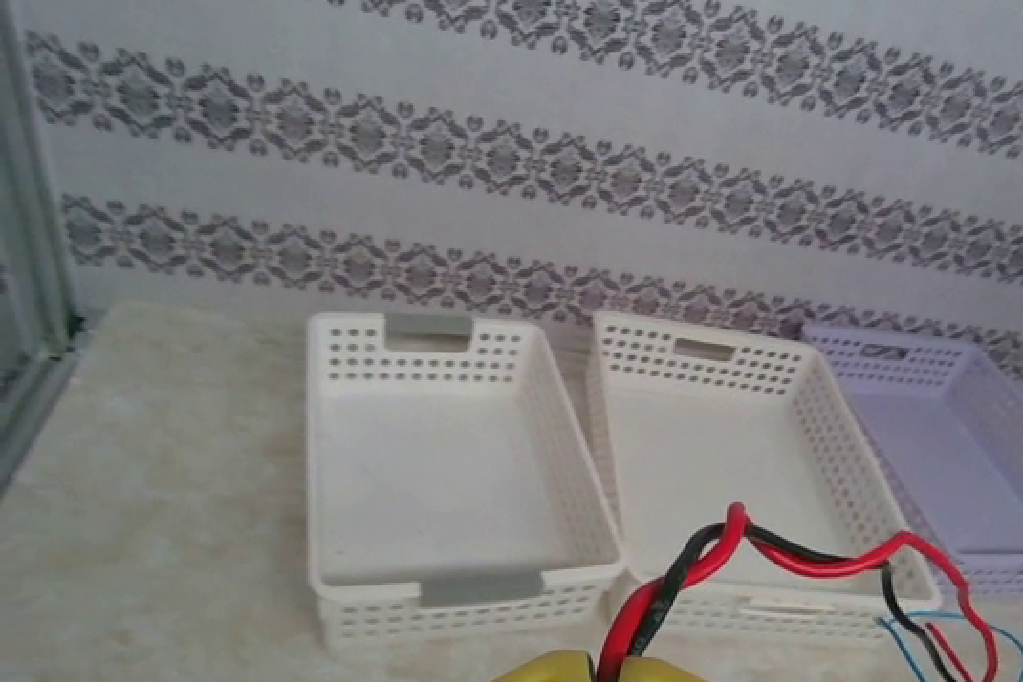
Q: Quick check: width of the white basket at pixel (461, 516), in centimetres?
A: 23.4 centimetres
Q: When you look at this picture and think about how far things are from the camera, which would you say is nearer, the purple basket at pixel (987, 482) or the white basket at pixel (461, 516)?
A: The white basket
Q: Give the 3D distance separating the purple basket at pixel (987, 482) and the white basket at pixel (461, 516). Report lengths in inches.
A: 23.6 inches
